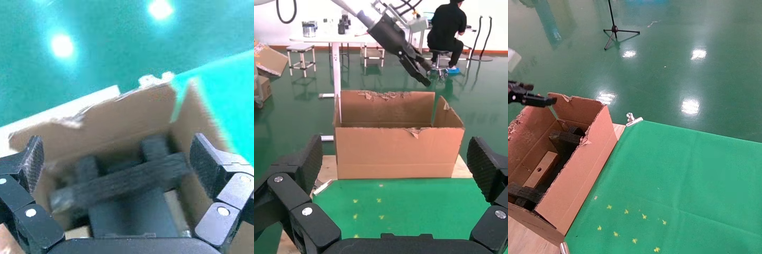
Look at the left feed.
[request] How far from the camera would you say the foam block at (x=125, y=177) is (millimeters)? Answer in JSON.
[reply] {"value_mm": 275}
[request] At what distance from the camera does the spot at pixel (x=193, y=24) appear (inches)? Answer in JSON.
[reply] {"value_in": 20.9}
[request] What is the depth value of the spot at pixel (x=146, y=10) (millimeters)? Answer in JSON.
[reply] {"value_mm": 549}
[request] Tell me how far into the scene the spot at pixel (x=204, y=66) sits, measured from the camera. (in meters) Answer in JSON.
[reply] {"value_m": 0.497}
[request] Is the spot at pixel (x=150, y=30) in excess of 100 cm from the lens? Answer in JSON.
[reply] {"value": false}
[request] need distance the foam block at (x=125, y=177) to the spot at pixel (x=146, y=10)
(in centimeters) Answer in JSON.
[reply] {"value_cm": 43.4}
